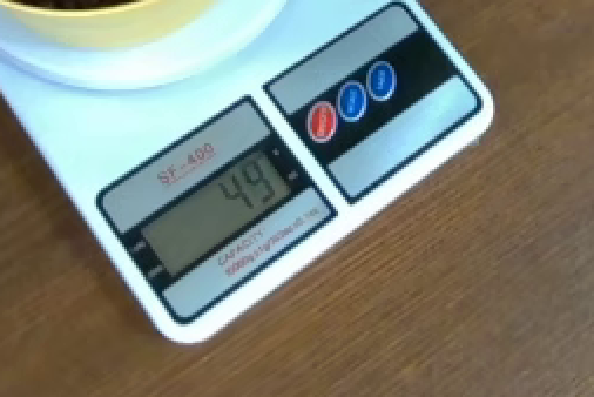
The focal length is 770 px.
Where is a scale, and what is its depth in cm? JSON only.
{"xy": [235, 137], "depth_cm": 28.2}
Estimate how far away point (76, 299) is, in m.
0.277
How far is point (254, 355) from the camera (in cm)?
27.2
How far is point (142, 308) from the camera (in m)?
0.262
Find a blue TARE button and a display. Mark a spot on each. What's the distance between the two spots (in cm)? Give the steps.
Blue TARE button: pixel (383, 73), depth ≈ 29.8 cm
Display: pixel (247, 189), depth ≈ 27.8 cm
Difference in the image plane ≈ 6.7 cm
Depth difference = 29.8 - 27.8 = 2.0 cm
Distance = sqrt(difference in the image plane^2 + depth difference^2) = sqrt(6.7^2 + 2.0^2) = 7.0 cm
